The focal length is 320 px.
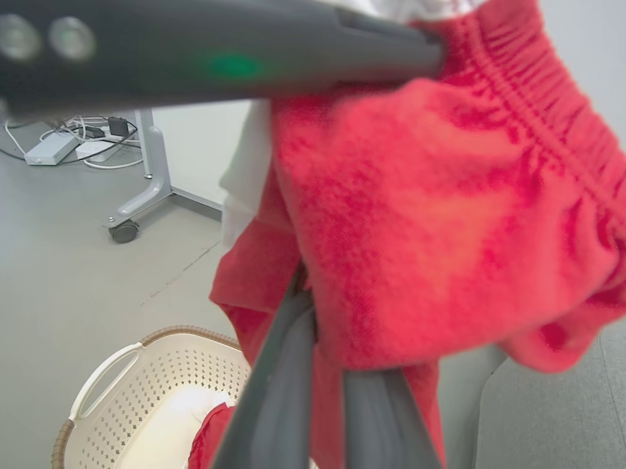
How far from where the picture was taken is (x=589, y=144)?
2.32 inches

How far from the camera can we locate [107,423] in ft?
1.409

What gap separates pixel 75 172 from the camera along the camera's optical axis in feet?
3.328

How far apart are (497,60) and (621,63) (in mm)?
547

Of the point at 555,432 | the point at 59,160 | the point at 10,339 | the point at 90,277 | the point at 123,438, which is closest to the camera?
the point at 555,432

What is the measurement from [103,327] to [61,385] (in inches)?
4.58

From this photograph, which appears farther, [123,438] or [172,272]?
[172,272]

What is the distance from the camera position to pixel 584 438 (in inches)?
10.62

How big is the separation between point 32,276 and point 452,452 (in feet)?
2.968

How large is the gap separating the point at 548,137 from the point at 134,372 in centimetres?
53.8

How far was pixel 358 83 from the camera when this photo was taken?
6.3 centimetres

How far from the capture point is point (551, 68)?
0.059 metres

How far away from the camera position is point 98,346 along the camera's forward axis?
1.965ft

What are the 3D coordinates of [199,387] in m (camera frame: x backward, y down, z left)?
(-0.539, 0.257, 0.189)

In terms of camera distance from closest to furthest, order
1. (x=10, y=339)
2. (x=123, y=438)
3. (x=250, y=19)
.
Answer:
(x=250, y=19) → (x=123, y=438) → (x=10, y=339)

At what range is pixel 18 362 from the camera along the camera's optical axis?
1.830 feet

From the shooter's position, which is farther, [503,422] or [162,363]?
[162,363]

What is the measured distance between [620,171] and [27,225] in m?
1.084

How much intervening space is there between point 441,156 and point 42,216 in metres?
1.068

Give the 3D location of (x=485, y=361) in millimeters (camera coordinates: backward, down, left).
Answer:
(-677, 280, -380)

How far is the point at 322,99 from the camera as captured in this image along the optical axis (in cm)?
6.4

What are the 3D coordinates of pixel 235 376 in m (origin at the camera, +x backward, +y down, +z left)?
(-0.504, 0.223, 0.121)

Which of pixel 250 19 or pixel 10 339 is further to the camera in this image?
pixel 10 339
